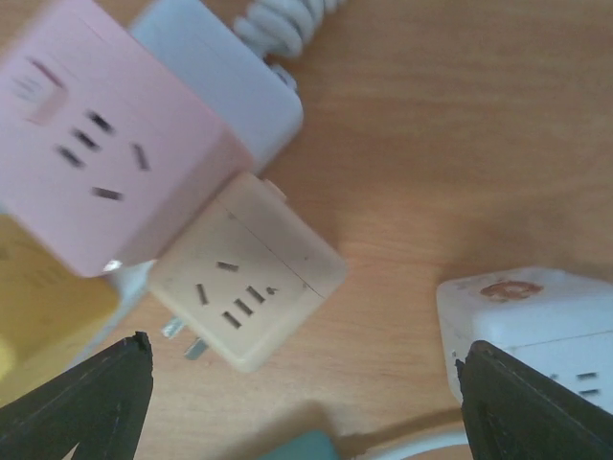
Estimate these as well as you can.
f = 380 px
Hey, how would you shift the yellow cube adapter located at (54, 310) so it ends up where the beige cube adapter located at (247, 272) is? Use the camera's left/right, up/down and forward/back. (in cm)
Right: 6.2 cm, up: 1.1 cm, forward: 1.4 cm
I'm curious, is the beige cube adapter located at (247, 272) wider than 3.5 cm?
Yes
